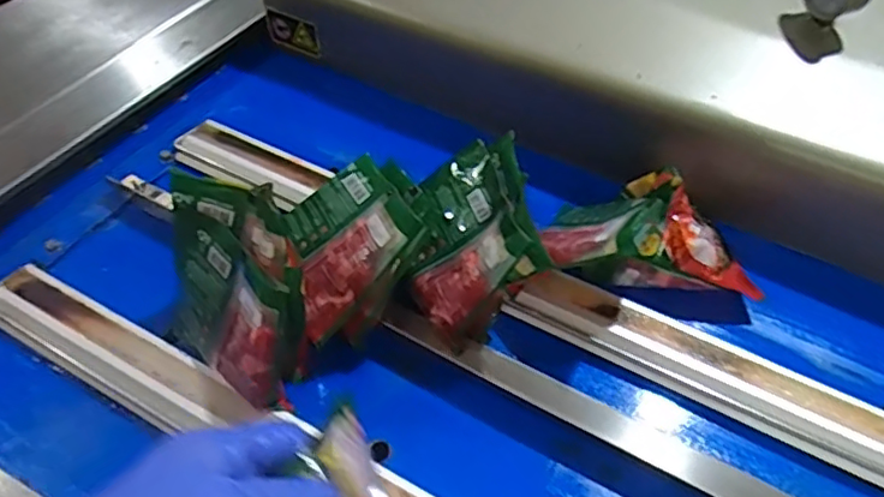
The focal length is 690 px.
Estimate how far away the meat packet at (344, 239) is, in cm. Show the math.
Edge pixels: (306, 317), (423, 223)
Actual size ≈ 12.2 cm
Size in the image = √((423 - 306)² + (317 - 223)²) = 150 px
Depth = focal length · actual size / size in the image = 690 · 12.2 / 150 = 56.1 cm
